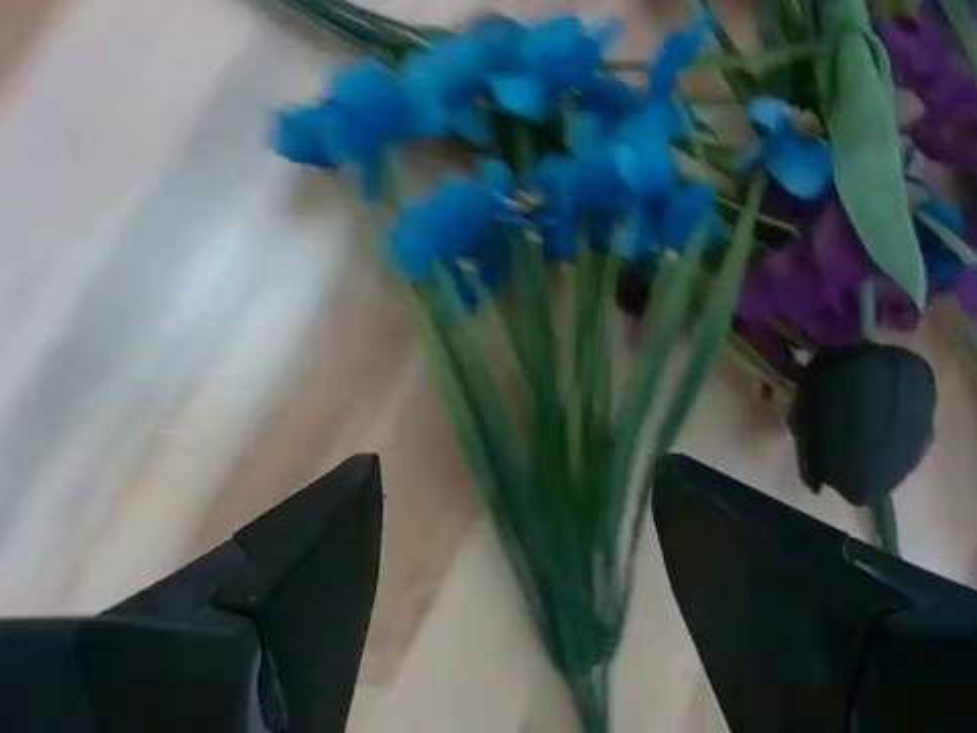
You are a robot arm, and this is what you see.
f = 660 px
In this image, the blue sprig @ <585, 194> sits on the gripper's right.
In the gripper's frame, the blue sprig @ <585, 194> sits relative to its pointing line, up or down, at 1.6 inches up.
The fingertips would draw even with the blue sprig @ <585, 194> after a forward move of 3.2 inches.
